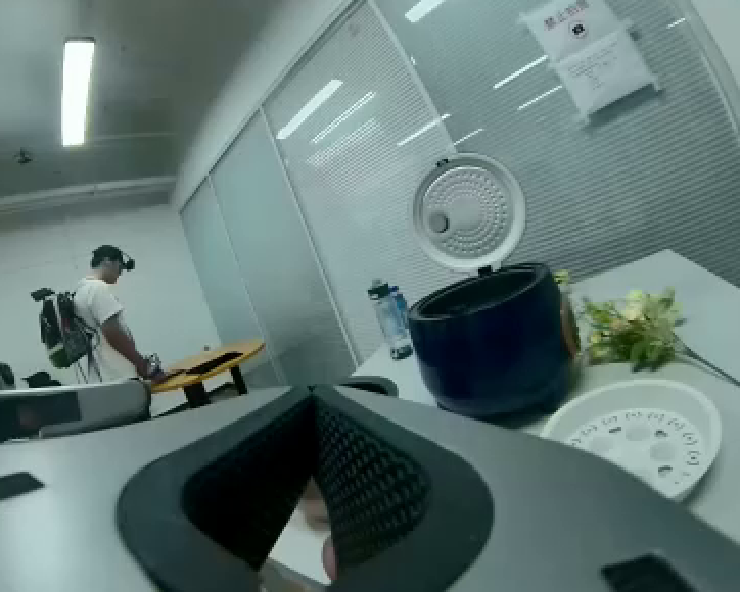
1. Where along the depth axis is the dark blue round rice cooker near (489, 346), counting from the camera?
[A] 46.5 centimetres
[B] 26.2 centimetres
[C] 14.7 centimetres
A
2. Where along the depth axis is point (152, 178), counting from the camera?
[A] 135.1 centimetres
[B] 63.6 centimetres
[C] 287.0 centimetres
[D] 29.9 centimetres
C
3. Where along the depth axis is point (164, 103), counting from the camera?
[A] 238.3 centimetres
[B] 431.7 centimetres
A
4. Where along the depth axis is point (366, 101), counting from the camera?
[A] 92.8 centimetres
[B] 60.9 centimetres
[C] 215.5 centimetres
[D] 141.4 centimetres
D
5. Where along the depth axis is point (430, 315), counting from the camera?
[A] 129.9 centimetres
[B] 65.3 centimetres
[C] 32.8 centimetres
B
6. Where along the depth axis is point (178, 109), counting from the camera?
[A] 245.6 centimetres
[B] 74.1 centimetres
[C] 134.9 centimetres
A
